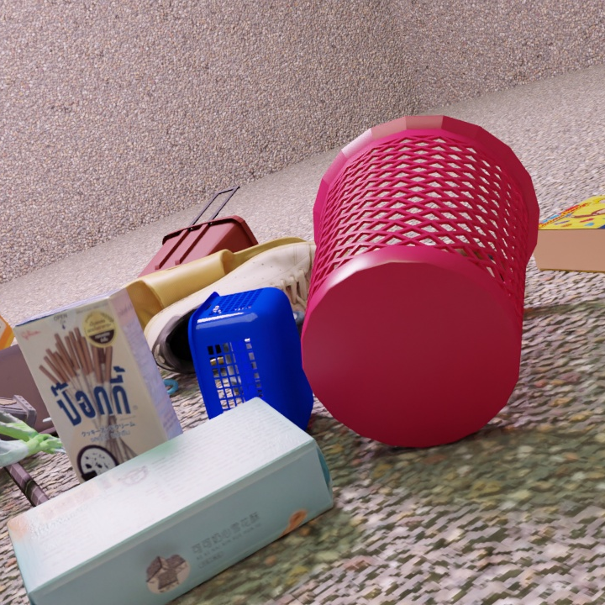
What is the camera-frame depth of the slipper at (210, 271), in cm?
87.2
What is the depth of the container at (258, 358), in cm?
55.3
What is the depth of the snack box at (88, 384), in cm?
52.7
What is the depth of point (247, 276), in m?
0.738
